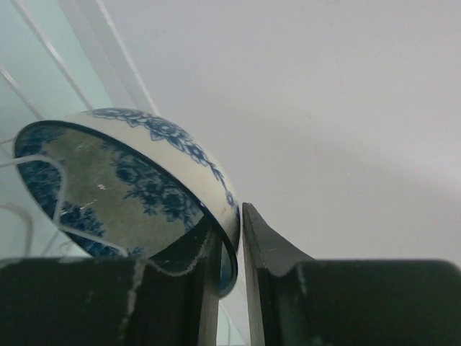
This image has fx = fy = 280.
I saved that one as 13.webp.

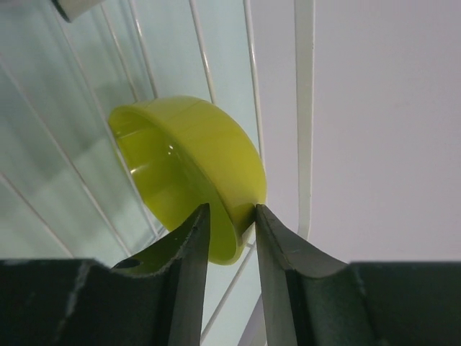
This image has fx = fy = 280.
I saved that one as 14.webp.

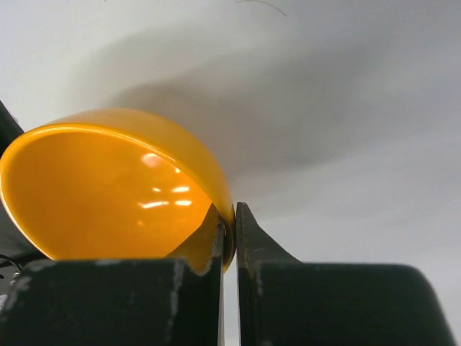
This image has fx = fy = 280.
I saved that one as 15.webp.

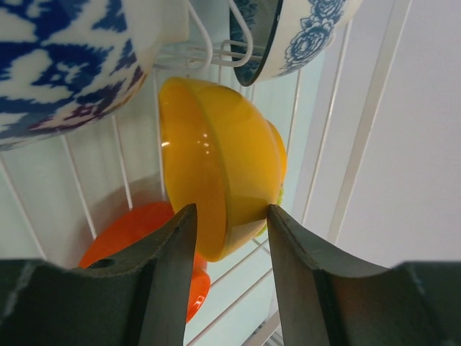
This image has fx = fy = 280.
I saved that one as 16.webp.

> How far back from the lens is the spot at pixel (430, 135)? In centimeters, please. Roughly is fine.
30
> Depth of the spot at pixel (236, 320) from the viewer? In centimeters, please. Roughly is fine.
51
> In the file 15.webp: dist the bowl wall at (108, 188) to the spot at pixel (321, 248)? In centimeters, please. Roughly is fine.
15
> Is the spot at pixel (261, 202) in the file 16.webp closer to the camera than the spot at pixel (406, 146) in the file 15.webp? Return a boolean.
True
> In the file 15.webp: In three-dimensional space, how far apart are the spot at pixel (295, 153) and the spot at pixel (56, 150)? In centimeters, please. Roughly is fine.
13
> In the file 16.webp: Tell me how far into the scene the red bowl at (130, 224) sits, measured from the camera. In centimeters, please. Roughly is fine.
20
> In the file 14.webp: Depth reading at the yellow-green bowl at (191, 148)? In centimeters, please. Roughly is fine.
12
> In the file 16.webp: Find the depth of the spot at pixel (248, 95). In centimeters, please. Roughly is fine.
28
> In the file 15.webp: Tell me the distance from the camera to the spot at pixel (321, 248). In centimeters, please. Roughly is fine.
21
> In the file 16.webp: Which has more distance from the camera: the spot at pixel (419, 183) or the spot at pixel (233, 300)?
spot at pixel (233, 300)
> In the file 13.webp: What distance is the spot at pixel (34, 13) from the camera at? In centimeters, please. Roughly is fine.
25
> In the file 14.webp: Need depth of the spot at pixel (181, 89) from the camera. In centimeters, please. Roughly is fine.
24
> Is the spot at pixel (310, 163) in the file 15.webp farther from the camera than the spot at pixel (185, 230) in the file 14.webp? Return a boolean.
True
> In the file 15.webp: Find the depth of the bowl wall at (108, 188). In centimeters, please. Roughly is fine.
17
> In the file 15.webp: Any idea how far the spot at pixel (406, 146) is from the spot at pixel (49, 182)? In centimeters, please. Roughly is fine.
20
